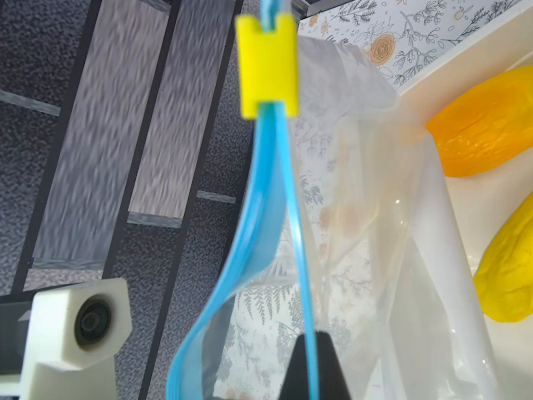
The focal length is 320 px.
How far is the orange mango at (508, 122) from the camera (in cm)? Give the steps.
Real size ≈ 5.8 cm
Edge pixels: (484, 81), (524, 150)
Size in pixels = √((524 - 484)² + (150 - 81)²) = 80 px
Depth = focal length · real size / size in pixels = 320 · 5.8 / 80 = 23.2 cm
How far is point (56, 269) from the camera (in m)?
0.413
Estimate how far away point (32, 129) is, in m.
0.386
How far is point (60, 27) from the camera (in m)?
0.395
